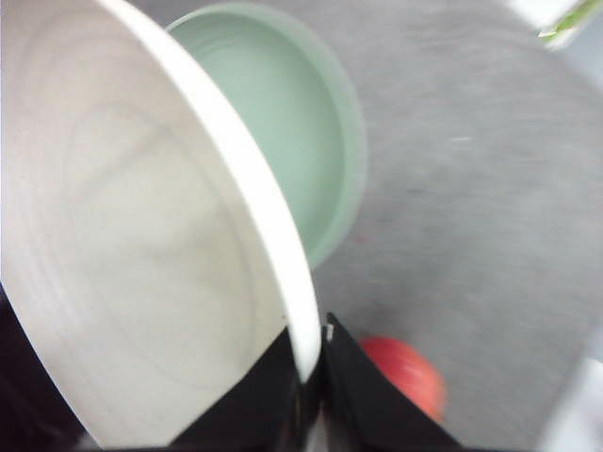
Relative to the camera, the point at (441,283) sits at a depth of 43.2 cm.
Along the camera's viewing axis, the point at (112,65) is 12.9 cm out.
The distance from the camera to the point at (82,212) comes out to 17.7 cm.
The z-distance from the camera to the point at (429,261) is 43.9 cm.
